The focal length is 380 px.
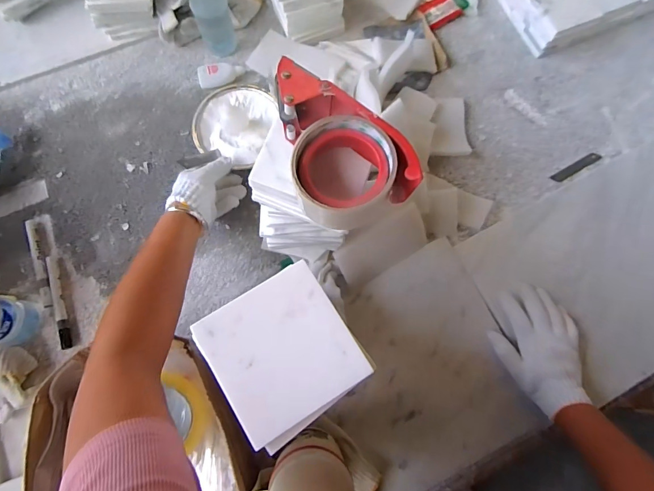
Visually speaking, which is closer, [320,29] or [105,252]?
[105,252]

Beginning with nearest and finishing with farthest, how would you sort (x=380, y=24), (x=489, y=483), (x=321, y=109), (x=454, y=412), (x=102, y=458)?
1. (x=102, y=458)
2. (x=321, y=109)
3. (x=454, y=412)
4. (x=380, y=24)
5. (x=489, y=483)

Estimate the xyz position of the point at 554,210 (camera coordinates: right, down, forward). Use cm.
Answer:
(37.0, -5.6, 63.0)

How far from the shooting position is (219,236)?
1.974 feet

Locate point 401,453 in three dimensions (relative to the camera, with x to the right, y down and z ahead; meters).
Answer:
(0.104, 0.292, 0.533)

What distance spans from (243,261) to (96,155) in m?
0.318

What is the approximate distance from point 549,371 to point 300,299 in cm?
42.9

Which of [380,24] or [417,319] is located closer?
[417,319]

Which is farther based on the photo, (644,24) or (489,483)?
(489,483)

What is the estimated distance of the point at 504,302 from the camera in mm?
583

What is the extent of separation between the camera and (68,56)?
675mm

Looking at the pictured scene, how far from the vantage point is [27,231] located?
582 mm

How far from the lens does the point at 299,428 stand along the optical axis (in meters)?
0.271

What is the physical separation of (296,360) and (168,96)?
1.890ft

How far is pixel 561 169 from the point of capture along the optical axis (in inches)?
25.89

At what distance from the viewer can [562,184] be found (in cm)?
64.7

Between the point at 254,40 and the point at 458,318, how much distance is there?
59.8cm

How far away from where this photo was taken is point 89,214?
60.6cm

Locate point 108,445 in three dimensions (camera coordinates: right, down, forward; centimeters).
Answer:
(-15.9, 14.6, 26.8)

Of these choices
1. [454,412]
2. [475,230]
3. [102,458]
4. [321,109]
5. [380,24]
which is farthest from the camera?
[380,24]

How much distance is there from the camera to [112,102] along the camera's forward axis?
0.649m

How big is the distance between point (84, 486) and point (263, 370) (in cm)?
13.7

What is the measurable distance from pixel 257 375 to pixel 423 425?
36.8 centimetres
